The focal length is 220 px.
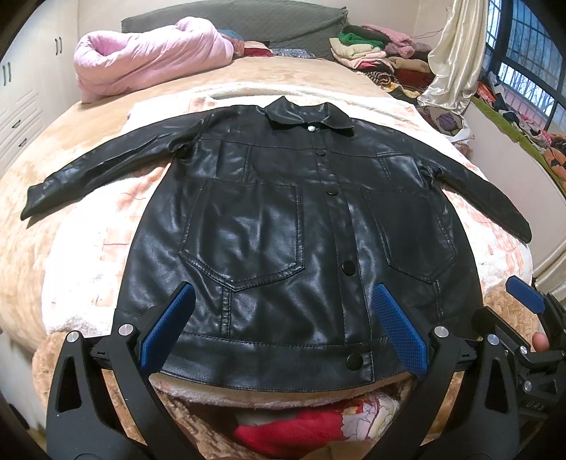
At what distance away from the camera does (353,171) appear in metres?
0.332

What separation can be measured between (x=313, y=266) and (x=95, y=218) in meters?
0.283

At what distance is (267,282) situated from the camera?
19.3cm

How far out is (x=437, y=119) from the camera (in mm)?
1189

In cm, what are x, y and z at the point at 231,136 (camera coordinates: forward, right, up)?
(35.3, -9.0, 15.6)

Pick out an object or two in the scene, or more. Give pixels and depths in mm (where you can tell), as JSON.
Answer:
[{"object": "window", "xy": [524, 64]}, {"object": "pink duvet", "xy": [149, 67], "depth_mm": 634}, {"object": "black leather jacket", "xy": [276, 226], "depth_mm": 233}]

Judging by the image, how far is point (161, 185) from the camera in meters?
0.242

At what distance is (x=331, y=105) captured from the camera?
0.465 m

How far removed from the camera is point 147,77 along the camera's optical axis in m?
0.665

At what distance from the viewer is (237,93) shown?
20.76 inches

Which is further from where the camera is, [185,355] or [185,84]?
[185,84]

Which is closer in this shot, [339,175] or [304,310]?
[304,310]

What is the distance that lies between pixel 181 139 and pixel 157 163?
0.054 meters

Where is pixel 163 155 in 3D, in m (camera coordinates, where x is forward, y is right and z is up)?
(0.286, -0.182, 0.106)

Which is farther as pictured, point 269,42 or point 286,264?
point 269,42

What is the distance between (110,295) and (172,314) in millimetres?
162

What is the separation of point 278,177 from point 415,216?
0.203m

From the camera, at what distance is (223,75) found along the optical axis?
77.5 cm
